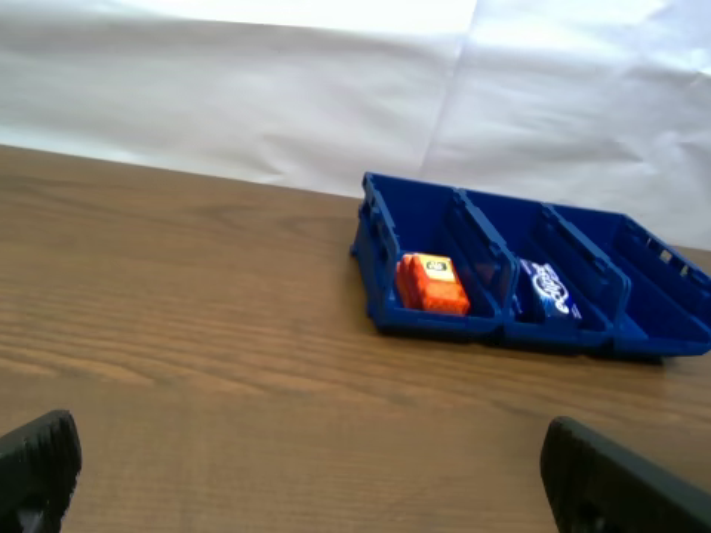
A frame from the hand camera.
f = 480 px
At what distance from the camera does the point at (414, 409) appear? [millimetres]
The camera is 344 millimetres from the point at (414, 409).
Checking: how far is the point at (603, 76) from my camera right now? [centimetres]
I'd estimate 58.5 centimetres.
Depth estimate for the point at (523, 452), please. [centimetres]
Maybe 33.7 centimetres.
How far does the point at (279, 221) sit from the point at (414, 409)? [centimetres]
approx 27.3 centimetres
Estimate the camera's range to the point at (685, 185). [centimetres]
Estimated at 68.9 centimetres.
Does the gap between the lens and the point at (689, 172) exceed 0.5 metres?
Yes.
